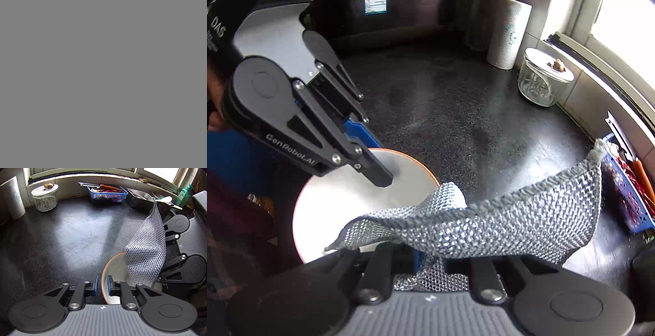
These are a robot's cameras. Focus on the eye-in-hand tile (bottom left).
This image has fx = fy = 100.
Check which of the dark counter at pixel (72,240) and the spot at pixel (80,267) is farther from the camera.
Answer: the dark counter at pixel (72,240)
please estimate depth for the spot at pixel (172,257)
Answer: 26.8 centimeters
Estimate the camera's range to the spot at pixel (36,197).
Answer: 21.9 centimeters
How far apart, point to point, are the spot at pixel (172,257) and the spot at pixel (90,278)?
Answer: 27.7 centimeters
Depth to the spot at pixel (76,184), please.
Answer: 31.8 centimeters
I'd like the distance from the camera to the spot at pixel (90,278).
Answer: 20.1 centimeters
